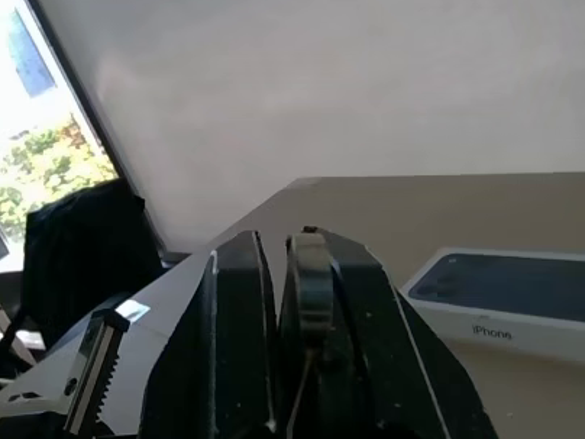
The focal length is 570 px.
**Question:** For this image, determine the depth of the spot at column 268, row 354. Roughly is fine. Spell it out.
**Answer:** Sixty-five millimetres.

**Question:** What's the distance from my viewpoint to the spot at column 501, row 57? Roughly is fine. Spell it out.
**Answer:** Eight hundred thirty-seven millimetres.

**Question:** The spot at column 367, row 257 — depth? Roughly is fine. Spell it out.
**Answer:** Eighty-four millimetres.

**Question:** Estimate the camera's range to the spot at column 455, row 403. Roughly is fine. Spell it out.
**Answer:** Sixty-five millimetres.

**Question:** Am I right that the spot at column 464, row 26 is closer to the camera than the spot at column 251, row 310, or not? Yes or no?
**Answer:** No.

